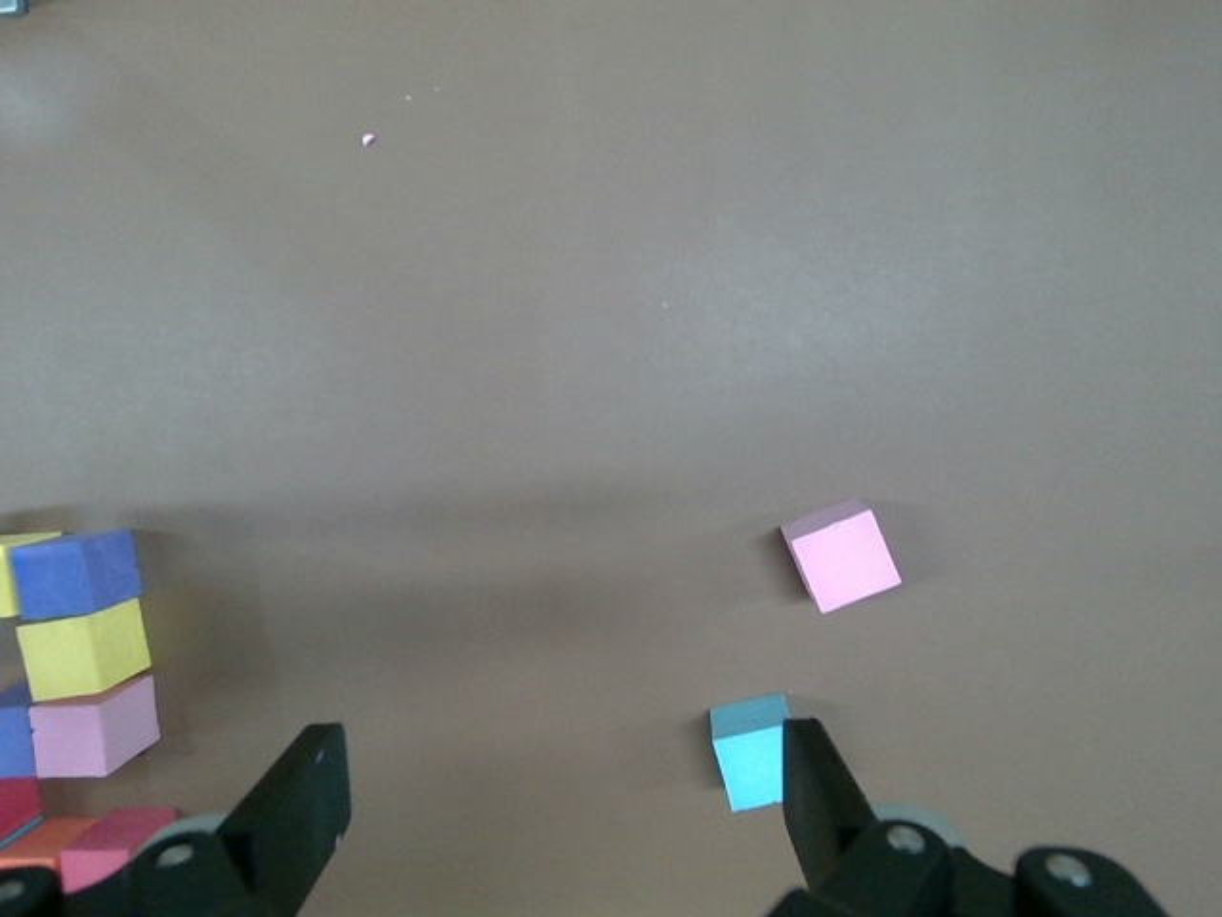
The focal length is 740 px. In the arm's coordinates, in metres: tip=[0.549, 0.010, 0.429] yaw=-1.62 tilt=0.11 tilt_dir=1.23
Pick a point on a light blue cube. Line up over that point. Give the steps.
Light blue cube: pixel (749, 746)
Where the gripper would land: (652, 489)
Gap right in the picture ≈ 0.074 m
Gap up in the picture ≈ -0.191 m
Picture right, in the arm's axes = (cos(yaw), sin(yaw)) = (cos(-1.62), sin(-1.62)) = (-0.049, -0.999)
Picture up, in the arm's axes = (-sin(yaw), cos(yaw)) = (0.999, -0.049)
Move = gap right · picture right + gap up · picture up = 0.074 · (-0.049, -0.999) + (-0.191) · (0.999, -0.049) = (-0.194, -0.065) m
Target = tip + move = (0.549, 0.010) + (-0.194, -0.065) = (0.355, -0.055) m
Distance to move = √((-0.194)² + (-0.065)²) = 0.205 m
Already lined up (within 0.02 m)? 0.205 ≥ 0.02, so no
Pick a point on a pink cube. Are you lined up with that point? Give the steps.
Pink cube: pixel (837, 545)
Where the gripper would land: (652, 489)
Gap right in the picture ≈ 0.135 m
Gap up in the picture ≈ -0.034 m
Picture right, in the arm's axes = (cos(yaw), sin(yaw)) = (cos(-1.62), sin(-1.62)) = (-0.049, -0.999)
Picture up, in the arm's axes = (-sin(yaw), cos(yaw)) = (0.999, -0.049)
Move = gap right · picture right + gap up · picture up = 0.135 · (-0.049, -0.999) + (-0.034) · (0.999, -0.049) = (-0.041, -0.133) m
Target = tip + move = (0.549, 0.010) + (-0.041, -0.133) = (0.508, -0.123) m
Distance to move = √((-0.041)² + (-0.133)²) = 0.139 m
Lined up (within 0.02 m)? 0.139 ≥ 0.02, so no
